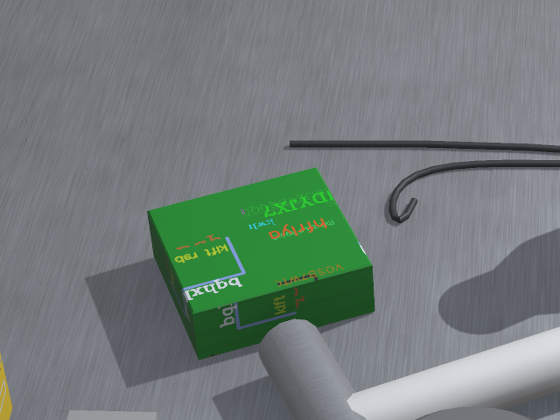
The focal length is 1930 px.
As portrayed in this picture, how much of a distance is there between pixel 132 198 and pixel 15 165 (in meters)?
0.066

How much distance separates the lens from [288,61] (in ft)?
3.228

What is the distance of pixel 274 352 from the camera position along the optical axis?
2.576 ft

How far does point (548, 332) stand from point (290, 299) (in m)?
0.109

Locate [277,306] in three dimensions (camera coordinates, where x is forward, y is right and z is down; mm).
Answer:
(812, -1, 41)

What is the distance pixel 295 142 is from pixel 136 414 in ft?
0.723

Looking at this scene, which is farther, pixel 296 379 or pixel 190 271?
pixel 190 271

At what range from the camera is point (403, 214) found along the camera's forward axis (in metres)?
0.877

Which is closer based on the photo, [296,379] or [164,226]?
[296,379]

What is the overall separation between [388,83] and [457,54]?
0.136ft

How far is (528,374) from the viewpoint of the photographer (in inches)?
30.18

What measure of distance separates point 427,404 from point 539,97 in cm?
24.0

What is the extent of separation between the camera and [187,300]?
0.806 metres

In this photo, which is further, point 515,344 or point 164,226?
point 164,226

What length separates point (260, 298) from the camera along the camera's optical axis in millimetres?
806

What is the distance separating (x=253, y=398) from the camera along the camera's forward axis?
79.7 cm

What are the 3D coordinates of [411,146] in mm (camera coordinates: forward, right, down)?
(919, 63, -30)

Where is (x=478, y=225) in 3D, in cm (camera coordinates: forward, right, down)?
(87.3, 8.9, 0.7)

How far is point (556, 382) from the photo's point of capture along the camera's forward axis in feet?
2.531

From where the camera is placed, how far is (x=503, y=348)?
0.773 m

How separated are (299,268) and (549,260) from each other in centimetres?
11.6
